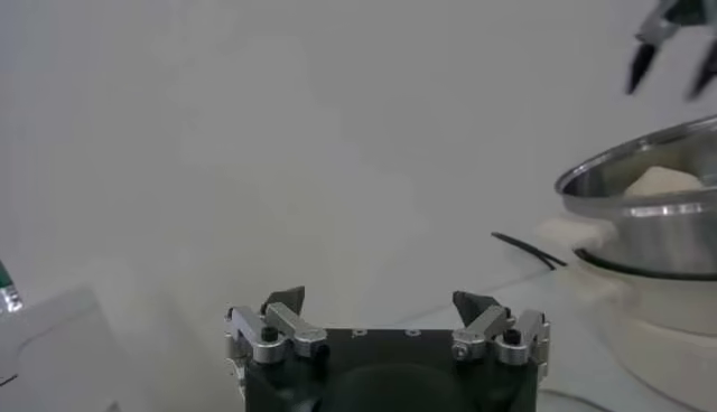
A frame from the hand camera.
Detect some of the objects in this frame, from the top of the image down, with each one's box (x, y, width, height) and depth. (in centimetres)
metal steamer pot: [556, 116, 161, 165]; 30.3 cm
green bottle: [0, 261, 22, 55]; 49.1 cm
white electric cooker: [561, 261, 156, 151]; 34.2 cm

